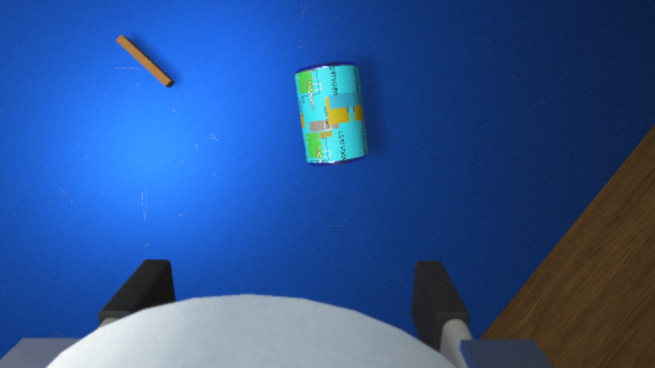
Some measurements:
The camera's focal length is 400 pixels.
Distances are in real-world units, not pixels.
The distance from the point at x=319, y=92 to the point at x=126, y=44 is 21.8 cm.
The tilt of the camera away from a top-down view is 12 deg.
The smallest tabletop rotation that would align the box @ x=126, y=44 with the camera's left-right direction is 45 deg.
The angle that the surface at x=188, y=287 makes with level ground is 0 deg.
